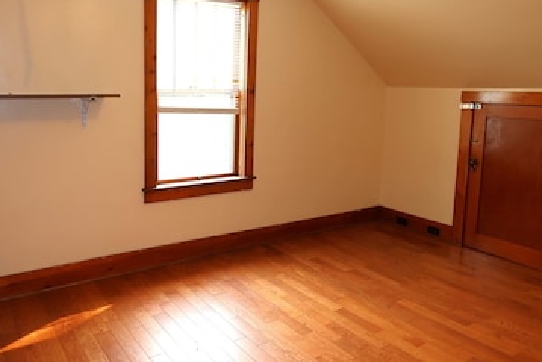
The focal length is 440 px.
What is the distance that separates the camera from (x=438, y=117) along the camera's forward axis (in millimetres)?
4457

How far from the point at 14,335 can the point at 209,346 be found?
3.67ft

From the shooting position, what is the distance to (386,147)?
4.97 m

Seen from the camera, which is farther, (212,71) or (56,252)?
(212,71)

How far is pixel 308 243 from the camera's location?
425 cm

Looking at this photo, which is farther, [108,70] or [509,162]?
[509,162]

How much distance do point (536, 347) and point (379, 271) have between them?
1125 millimetres

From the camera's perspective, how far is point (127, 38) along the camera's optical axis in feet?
9.75

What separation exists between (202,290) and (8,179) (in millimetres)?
1523

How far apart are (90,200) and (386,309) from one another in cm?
215

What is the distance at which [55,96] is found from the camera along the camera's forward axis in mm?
2589

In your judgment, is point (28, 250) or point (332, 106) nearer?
point (28, 250)

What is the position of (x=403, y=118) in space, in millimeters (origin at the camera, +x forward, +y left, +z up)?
(4782, -1356, 670)

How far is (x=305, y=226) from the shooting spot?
4.48 metres

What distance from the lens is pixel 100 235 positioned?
3.12 m

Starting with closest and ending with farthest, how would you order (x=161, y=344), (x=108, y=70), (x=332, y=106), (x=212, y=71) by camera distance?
(x=161, y=344), (x=108, y=70), (x=212, y=71), (x=332, y=106)

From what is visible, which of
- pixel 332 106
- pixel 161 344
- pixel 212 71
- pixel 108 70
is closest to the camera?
pixel 161 344

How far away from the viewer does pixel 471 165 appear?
424cm

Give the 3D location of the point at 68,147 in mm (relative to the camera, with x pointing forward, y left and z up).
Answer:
(2858, 1404, 231)

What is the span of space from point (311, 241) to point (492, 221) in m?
1.57

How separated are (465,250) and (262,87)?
2.34 meters

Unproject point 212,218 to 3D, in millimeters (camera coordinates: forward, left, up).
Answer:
(3748, 515, -315)

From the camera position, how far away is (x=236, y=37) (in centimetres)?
365
